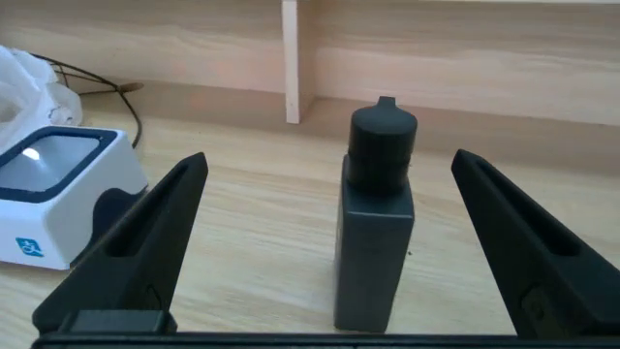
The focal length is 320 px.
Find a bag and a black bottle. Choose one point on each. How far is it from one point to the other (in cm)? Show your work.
Bag: at (40, 105), depth ≈ 39.9 cm
Black bottle: at (375, 206), depth ≈ 15.0 cm
Offset in the image plane ≈ 38.2 cm
Depth offset = 39.9 - 15.0 = 24.9 cm
Total distance = √(offset in the image plane² + depth offset²) = √(38.2² + 24.9²) = 45.6 cm
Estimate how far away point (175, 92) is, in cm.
56.5
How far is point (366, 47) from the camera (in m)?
0.46
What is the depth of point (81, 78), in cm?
63.3
